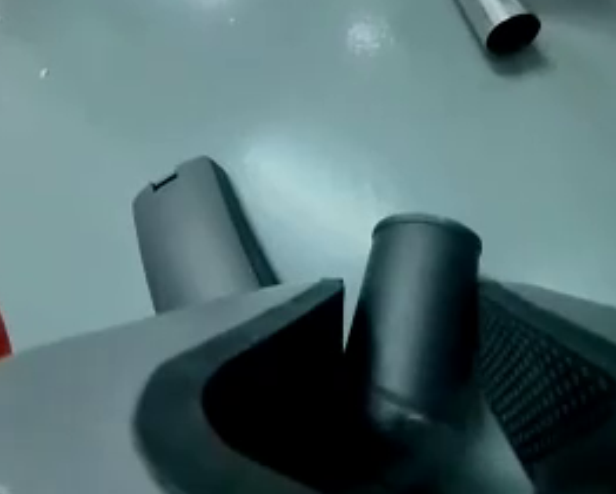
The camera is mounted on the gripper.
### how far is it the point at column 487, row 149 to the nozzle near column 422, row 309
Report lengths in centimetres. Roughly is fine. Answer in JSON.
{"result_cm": 9}

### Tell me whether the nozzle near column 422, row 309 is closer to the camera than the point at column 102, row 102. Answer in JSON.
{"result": true}

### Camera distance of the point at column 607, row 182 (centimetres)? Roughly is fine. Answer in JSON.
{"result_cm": 12}

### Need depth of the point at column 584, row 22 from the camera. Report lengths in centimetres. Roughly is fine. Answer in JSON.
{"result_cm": 14}

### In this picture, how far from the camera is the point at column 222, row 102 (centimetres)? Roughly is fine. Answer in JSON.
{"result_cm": 20}

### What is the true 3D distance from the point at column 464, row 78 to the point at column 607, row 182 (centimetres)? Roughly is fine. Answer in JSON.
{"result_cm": 9}

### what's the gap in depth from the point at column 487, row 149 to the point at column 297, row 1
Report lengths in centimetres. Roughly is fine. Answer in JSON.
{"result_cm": 6}

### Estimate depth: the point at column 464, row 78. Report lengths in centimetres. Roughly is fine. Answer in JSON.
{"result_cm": 16}

